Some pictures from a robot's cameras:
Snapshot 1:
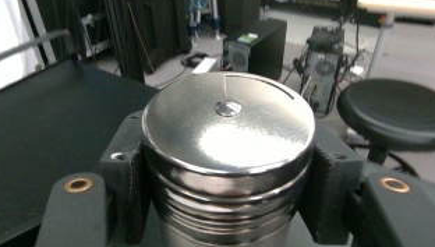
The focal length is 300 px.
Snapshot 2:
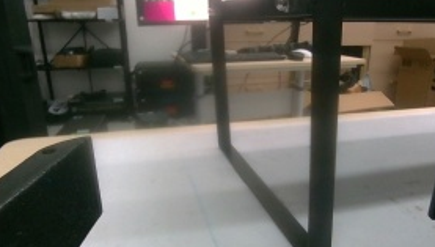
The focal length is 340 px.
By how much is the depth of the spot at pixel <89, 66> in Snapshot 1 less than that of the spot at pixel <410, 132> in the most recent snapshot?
11.8 cm
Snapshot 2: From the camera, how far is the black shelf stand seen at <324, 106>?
16.9 cm
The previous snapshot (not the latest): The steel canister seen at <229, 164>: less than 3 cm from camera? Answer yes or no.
no
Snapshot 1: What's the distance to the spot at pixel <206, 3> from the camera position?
220.6 cm
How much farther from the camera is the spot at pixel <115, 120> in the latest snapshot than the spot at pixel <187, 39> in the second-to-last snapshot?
70.5 cm
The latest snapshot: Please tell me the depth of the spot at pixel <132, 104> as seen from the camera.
285.3 cm
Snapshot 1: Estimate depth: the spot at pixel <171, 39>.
201.5 cm
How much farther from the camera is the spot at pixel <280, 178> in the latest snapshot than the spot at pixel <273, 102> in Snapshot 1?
22.9 cm
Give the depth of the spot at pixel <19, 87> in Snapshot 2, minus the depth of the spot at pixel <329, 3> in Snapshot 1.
-52.3 cm
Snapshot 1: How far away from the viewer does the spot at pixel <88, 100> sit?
25.5 cm
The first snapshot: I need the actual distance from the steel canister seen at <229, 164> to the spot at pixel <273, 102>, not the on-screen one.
2.5 cm
